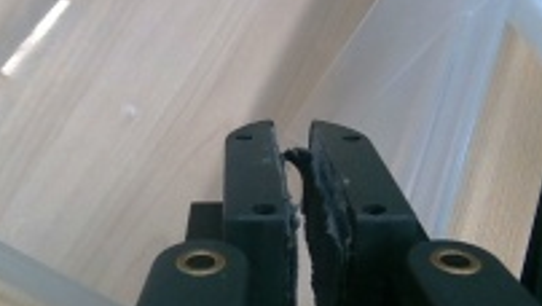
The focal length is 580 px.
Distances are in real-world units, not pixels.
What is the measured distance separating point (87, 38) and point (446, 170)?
150 mm

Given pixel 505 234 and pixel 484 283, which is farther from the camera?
pixel 505 234

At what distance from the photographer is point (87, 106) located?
201 millimetres

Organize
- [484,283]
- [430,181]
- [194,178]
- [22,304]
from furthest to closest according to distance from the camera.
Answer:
[194,178], [22,304], [430,181], [484,283]

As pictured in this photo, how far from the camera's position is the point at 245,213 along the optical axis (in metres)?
0.086

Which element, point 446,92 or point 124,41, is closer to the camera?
point 446,92

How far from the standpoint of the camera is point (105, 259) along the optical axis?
0.597 ft

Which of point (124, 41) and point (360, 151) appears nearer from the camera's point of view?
point (360, 151)

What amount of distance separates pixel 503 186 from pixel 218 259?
0.615ft

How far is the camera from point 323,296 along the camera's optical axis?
0.304ft

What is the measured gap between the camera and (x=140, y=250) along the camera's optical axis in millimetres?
186

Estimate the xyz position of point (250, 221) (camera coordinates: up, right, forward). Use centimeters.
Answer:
(-1.0, -0.3, 8.5)

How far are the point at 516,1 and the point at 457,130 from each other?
2.82 inches

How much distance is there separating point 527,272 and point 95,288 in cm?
19.1

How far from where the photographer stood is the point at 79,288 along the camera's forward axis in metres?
0.177

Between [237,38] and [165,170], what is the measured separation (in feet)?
0.206

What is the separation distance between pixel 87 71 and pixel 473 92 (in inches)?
5.42

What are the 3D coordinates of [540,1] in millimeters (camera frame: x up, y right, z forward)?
(43, 76, 170)

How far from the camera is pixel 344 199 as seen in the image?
8.9cm

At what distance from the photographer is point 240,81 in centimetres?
22.1

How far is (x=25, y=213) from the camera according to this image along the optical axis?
0.594 ft

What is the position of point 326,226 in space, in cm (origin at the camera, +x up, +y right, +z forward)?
(-1.2, 0.9, 9.6)

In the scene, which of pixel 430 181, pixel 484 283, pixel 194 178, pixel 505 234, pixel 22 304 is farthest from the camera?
pixel 505 234
